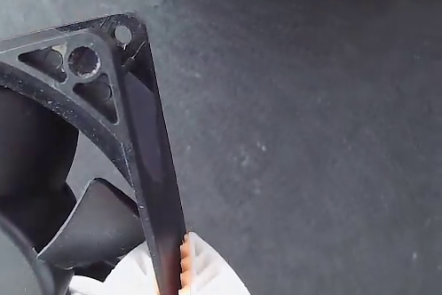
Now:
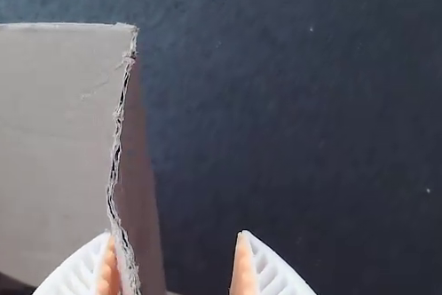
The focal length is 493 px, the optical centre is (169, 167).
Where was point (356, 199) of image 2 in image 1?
out of view
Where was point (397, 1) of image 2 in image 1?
out of view
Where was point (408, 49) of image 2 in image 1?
out of view
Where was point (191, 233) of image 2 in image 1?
out of view
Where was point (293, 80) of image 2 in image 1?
out of view
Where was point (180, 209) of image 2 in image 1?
out of view
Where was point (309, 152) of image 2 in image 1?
out of view
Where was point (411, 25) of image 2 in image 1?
out of view
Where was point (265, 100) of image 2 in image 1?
out of view
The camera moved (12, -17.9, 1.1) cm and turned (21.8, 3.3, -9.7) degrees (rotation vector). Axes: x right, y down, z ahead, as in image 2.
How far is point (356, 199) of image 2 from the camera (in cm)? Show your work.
In image 1: out of view, so can't triangulate
Depth ≈ 26.0 cm
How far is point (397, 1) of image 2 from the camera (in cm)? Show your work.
In image 1: out of view, so can't triangulate
Depth ≈ 26.8 cm
